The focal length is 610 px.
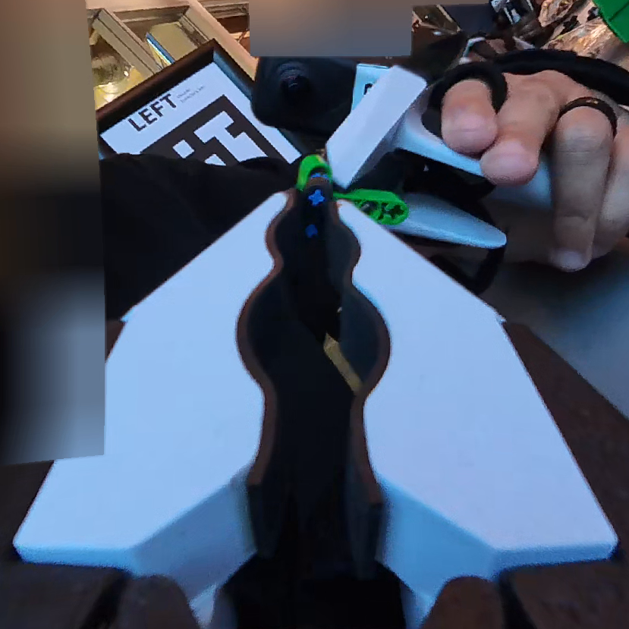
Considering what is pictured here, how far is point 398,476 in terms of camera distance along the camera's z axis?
0.073m

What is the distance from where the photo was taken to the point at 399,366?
0.087 m

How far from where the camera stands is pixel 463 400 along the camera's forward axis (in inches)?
3.24

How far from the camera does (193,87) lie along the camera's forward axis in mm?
779

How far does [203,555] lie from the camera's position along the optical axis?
0.232 feet

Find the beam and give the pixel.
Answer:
[381, 209]

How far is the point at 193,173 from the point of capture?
0.447 metres

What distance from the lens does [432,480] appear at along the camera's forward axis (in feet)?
0.237

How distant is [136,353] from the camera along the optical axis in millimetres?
90
